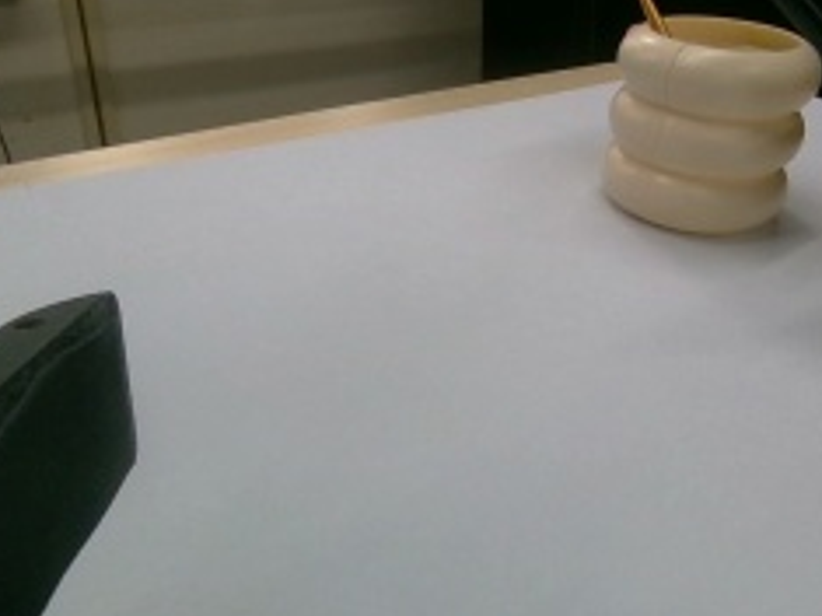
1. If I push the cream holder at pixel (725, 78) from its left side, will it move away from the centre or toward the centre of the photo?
away from the centre
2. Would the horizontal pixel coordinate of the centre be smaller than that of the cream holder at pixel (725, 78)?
yes
